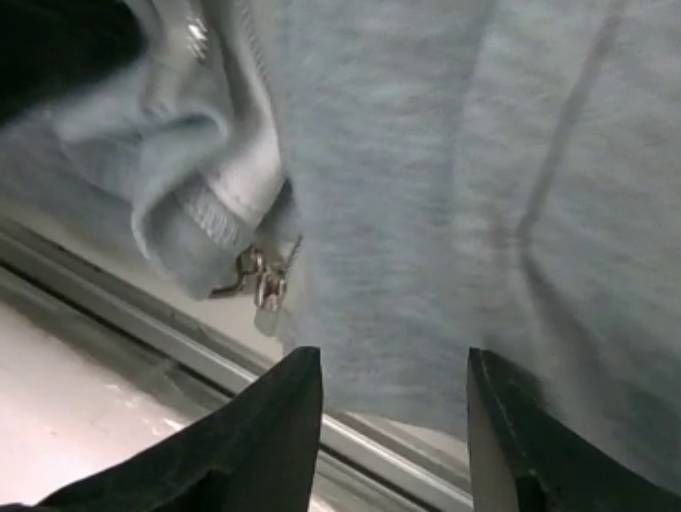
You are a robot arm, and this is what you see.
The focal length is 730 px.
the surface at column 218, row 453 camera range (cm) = 9.1
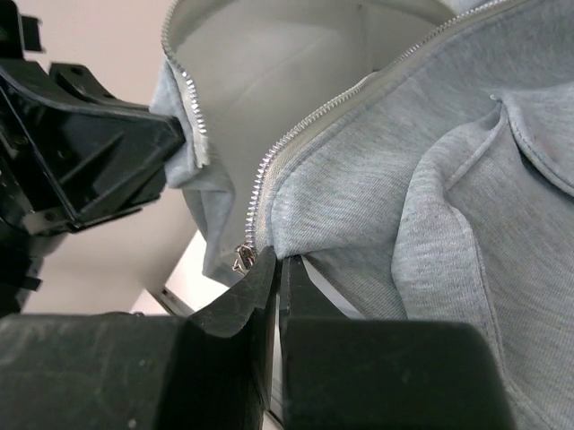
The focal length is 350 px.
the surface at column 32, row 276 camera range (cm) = 27.5
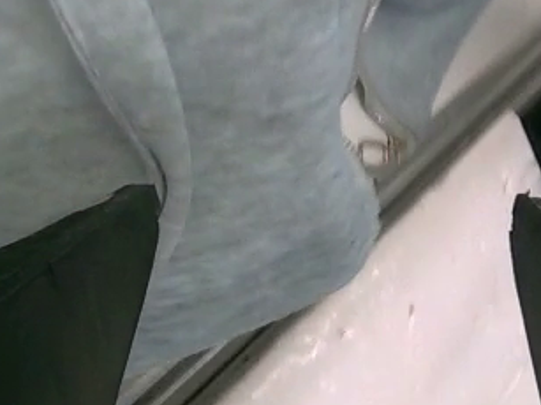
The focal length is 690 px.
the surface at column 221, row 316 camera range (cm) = 21.6
